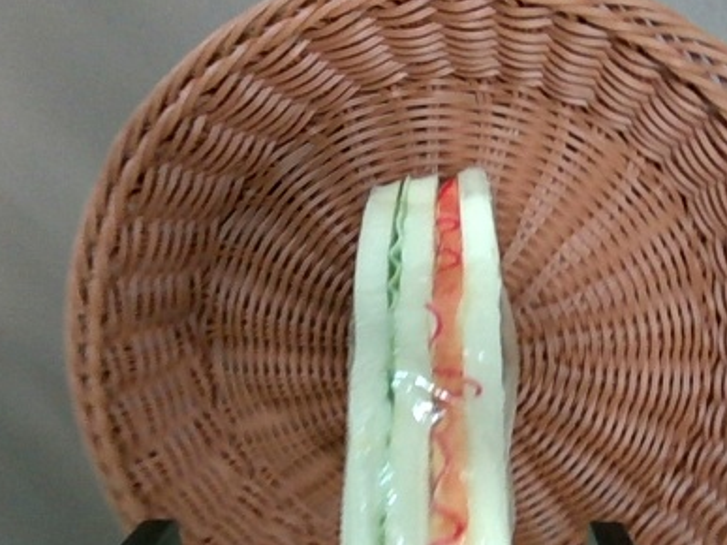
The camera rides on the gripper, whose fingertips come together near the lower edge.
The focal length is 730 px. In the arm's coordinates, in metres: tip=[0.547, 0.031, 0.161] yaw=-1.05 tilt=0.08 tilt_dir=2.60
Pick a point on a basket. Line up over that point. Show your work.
Basket: pixel (213, 218)
Going straight down, the gripper lands at: (415, 433)
Error right in the image ~ -0.092 m
Error up in the image ~ 0.057 m
Image right, in the arm's axes = (cos(yaw), sin(yaw)) = (cos(-1.05), sin(-1.05)) = (0.498, -0.867)
Image up, in the arm's axes = (-sin(yaw), cos(yaw)) = (0.867, 0.498)
Move = error right * image right + error up * image up = -0.092 * (0.498, -0.867) + 0.057 * (0.867, 0.498) = (0.004, 0.108) m
New position = tip + move = (0.547, 0.031) + (0.004, 0.108) = (0.551, 0.139) m
Length of the move = sqrt(0.004**2 + 0.108**2) = 0.108 m
Lined up before moving (within 0.02 m)? 0.108 >= 0.02, so no
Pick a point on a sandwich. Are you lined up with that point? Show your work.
Sandwich: pixel (429, 404)
Going straight down, the gripper lands at: (415, 433)
Error right in the image ~ 0.003 m
Error up in the image ~ 0.006 m
Image right, in the arm's axes = (cos(yaw), sin(yaw)) = (cos(-1.05), sin(-1.05)) = (0.498, -0.867)
Image up, in the arm's axes = (-sin(yaw), cos(yaw)) = (0.867, 0.498)
Move = error right * image right + error up * image up = 0.003 * (0.498, -0.867) + 0.006 * (0.867, 0.498) = (0.007, 0.000) m
New position = tip + move = (0.547, 0.031) + (0.007, 0.000) = (0.554, 0.031) m
Length of the move = sqrt(0.007**2 + 0.000**2) = 0.007 m
Lined up (within 0.02 m)? 0.007 < 0.02, so yes
